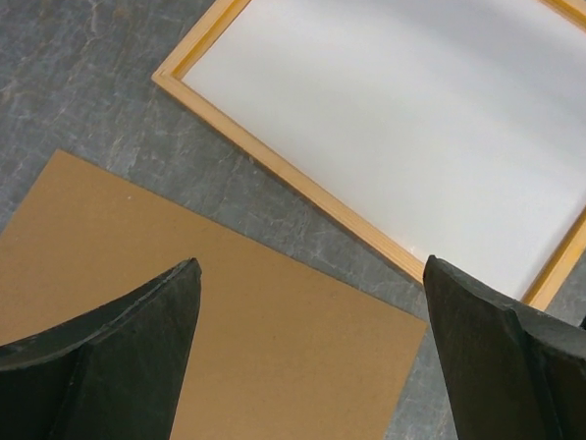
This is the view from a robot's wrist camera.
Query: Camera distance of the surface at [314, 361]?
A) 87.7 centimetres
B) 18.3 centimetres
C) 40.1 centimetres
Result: C
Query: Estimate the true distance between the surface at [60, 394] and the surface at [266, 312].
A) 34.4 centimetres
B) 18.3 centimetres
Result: A
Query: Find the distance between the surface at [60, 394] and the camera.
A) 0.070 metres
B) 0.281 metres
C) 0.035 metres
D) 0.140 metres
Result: A
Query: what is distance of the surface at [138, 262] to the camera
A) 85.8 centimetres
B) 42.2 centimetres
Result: B
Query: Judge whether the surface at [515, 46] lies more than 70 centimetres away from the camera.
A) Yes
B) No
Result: B
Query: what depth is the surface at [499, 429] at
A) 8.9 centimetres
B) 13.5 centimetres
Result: A
